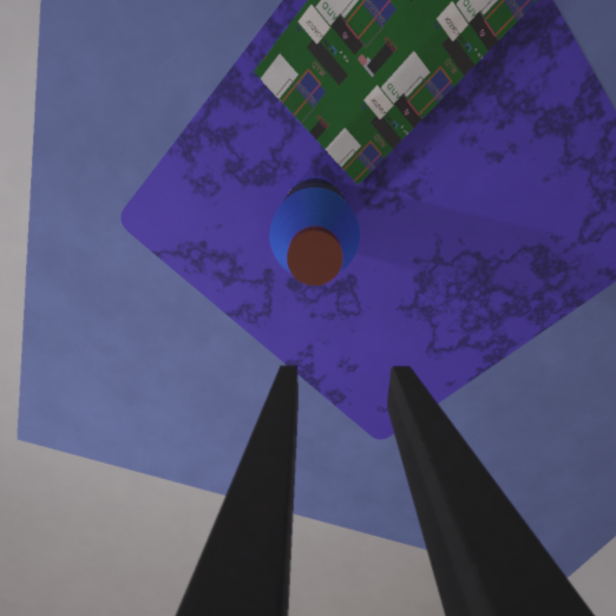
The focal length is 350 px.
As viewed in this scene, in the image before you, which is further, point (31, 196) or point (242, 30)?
point (31, 196)

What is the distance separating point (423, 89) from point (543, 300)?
0.817 ft

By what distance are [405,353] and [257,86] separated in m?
0.30

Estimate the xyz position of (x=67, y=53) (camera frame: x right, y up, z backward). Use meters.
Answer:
(-0.200, 0.212, -0.298)

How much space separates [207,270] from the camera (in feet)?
1.22

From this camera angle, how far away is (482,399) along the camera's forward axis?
43.3cm

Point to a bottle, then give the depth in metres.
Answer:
(314, 243), 0.184 metres

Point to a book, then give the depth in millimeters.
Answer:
(384, 58), 281 millimeters

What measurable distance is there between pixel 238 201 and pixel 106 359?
0.25 m

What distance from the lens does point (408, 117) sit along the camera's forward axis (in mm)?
298

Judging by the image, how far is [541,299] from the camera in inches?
14.85

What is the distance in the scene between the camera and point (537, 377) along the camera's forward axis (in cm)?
41.9

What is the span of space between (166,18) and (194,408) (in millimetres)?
395

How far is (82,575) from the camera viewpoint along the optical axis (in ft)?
5.51

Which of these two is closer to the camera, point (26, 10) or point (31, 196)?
point (31, 196)

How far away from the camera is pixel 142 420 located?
45.5 cm

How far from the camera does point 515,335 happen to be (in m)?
0.40

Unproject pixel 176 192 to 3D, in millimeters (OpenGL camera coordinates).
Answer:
(-126, 110, -340)

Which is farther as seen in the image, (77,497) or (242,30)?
(77,497)
